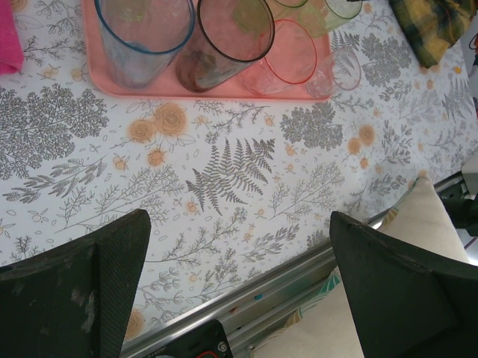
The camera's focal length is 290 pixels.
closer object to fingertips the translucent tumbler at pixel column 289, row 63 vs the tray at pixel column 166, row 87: The tray.
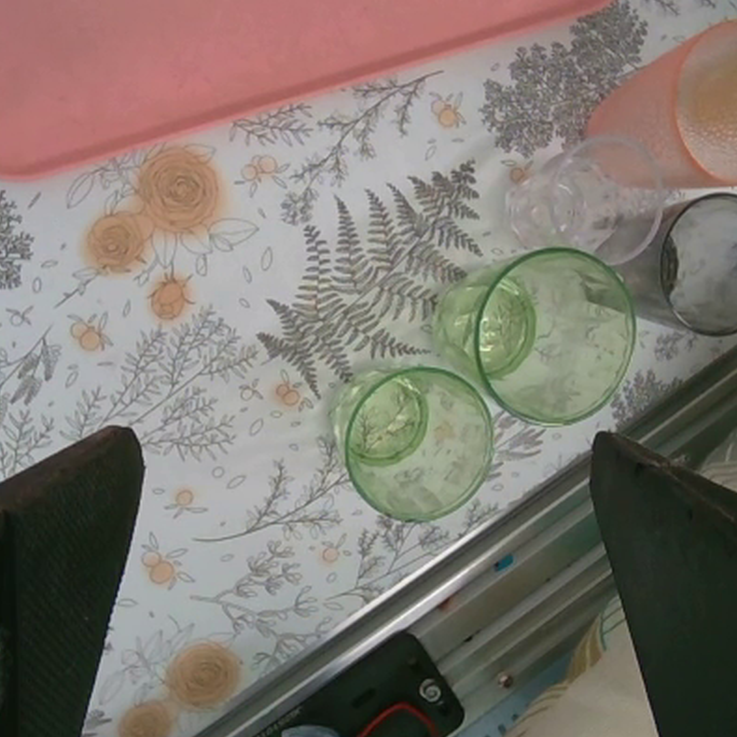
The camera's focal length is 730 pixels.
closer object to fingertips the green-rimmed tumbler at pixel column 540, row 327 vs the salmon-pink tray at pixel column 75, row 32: The green-rimmed tumbler.
